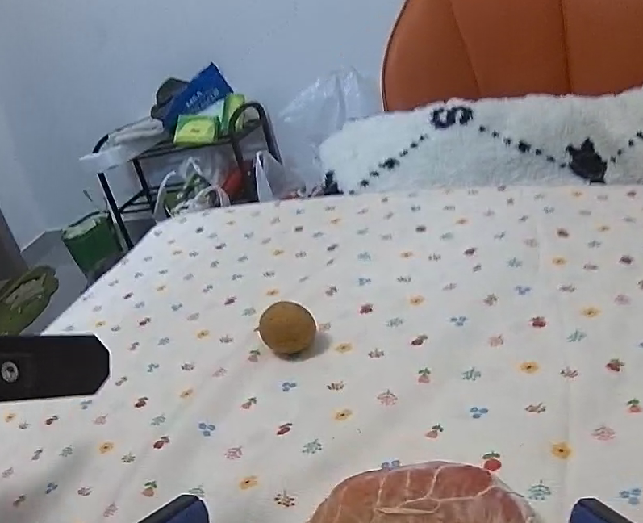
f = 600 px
1. How far back from the lens is pixel (81, 496)?
0.24 m
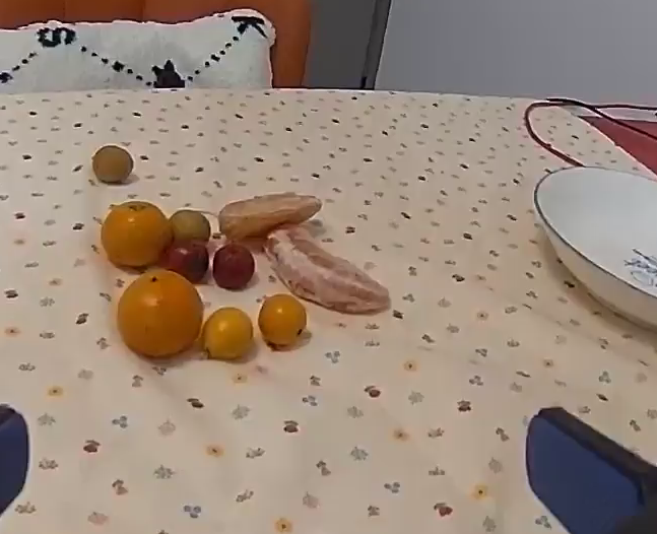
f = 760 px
2. How far back from the lens is pixel (210, 317)?
0.37 m
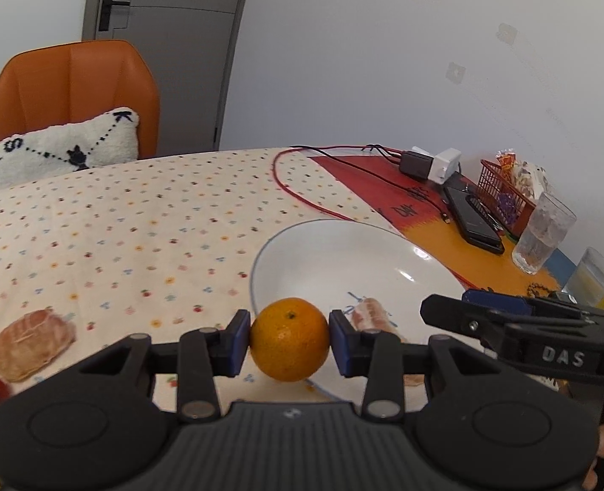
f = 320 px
3. How far back from the lens is pixel (119, 268)?
0.25 m
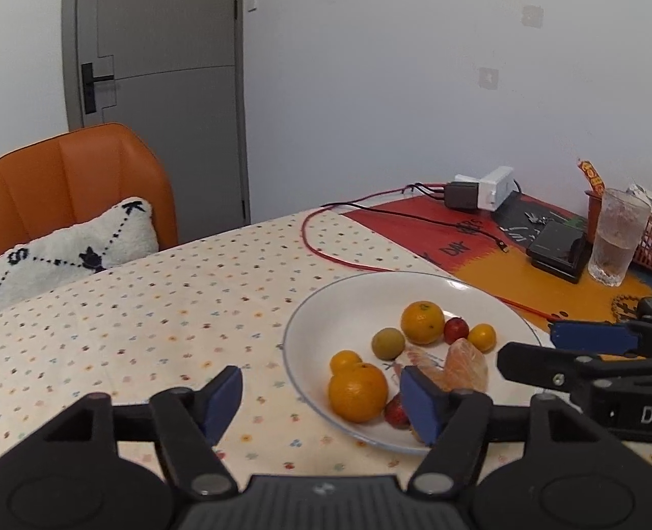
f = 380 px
4. How far back from the lens is pixel (504, 62)?
0.73 m
